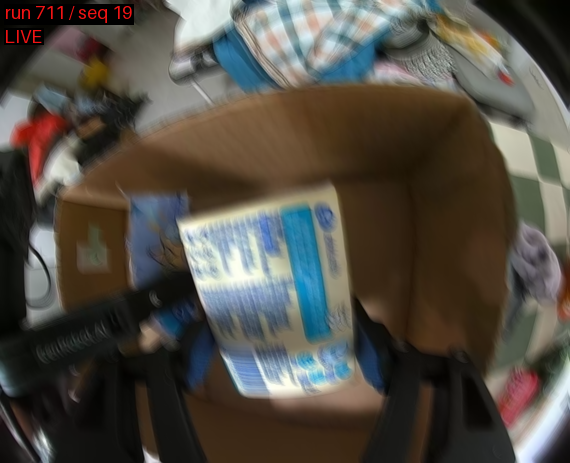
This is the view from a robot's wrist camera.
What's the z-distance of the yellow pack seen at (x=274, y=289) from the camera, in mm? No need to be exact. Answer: 80 mm
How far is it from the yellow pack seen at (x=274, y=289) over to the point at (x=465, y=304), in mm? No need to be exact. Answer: 90 mm
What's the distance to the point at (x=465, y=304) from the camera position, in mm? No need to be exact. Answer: 74 mm
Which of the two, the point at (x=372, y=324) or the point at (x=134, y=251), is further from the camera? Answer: the point at (x=134, y=251)
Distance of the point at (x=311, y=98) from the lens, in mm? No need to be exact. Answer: 70 mm
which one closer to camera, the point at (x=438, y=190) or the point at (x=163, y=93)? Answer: the point at (x=438, y=190)
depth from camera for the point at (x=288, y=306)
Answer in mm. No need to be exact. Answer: 81 mm
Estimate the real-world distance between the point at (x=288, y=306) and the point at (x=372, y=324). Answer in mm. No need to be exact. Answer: 37 mm
